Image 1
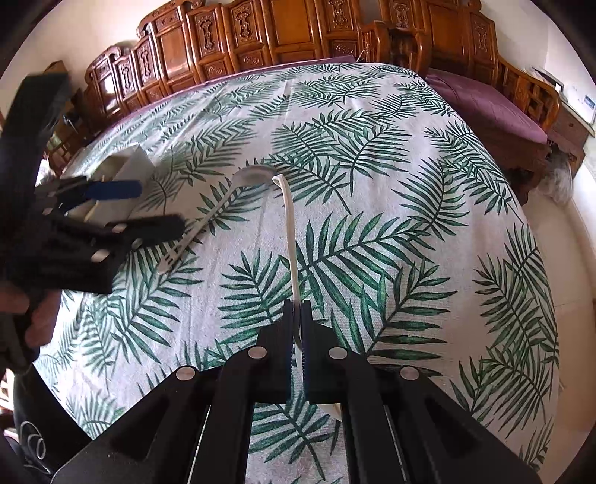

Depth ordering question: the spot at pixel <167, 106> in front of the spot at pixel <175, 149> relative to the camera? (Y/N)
N
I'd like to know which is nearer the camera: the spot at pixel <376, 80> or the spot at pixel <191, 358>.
spot at pixel <191, 358>
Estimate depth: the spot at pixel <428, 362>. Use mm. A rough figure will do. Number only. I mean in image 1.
122
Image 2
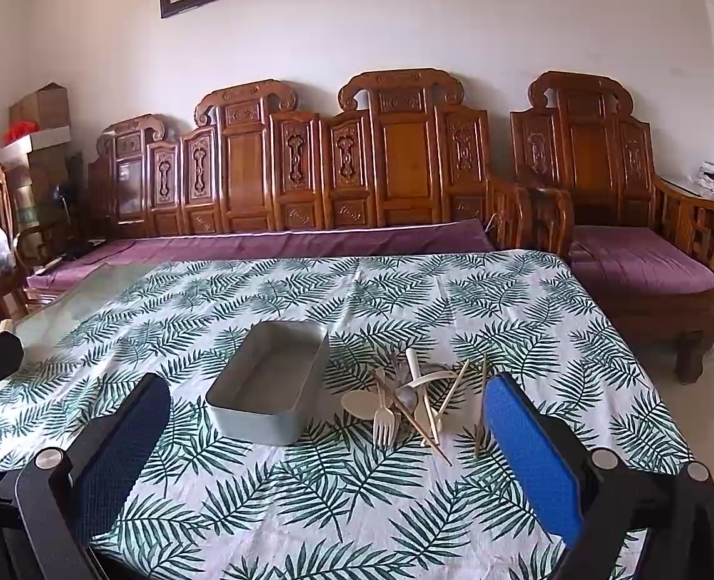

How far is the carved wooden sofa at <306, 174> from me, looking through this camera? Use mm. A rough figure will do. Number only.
1560
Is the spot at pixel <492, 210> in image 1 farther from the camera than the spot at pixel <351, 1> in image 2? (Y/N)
N
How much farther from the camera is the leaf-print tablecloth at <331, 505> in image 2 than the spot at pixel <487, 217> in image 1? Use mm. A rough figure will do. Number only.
184
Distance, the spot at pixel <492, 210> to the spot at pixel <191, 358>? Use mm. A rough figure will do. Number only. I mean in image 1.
310
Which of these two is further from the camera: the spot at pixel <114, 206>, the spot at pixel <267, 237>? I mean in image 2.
spot at pixel <114, 206>
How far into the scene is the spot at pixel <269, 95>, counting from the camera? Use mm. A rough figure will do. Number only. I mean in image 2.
1492
